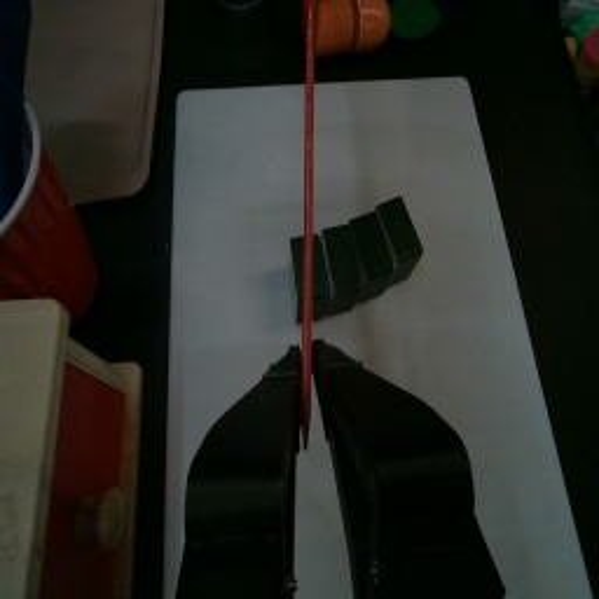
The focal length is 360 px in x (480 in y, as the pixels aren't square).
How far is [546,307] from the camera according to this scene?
26.3 cm

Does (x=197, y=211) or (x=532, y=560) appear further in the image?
(x=197, y=211)

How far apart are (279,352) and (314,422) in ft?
0.141

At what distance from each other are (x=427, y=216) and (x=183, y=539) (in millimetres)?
241

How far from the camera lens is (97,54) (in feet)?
1.032

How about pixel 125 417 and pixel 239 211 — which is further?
pixel 239 211

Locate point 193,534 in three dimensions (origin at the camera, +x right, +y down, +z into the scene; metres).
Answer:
(-0.021, 0.034, 0.070)

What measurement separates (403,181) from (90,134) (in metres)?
0.257

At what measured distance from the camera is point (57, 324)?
159 mm

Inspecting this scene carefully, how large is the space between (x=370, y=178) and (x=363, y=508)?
223mm

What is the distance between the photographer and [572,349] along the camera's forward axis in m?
0.255

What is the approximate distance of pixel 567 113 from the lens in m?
0.309

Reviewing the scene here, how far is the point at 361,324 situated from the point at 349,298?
0.089ft

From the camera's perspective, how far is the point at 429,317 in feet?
0.850

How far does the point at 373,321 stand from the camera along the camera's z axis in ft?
0.843

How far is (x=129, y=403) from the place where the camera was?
9.30 inches

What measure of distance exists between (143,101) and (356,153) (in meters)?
0.182

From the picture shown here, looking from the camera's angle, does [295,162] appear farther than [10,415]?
Yes

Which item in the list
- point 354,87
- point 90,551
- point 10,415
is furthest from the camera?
point 354,87

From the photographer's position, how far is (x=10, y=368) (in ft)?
0.501

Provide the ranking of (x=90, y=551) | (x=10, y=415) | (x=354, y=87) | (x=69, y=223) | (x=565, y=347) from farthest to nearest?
1. (x=354, y=87)
2. (x=565, y=347)
3. (x=69, y=223)
4. (x=90, y=551)
5. (x=10, y=415)

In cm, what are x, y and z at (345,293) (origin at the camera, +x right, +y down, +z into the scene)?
(2.8, -0.6, 22.8)

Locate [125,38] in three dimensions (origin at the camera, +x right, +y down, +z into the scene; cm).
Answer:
(-15.6, -17.9, 32.0)
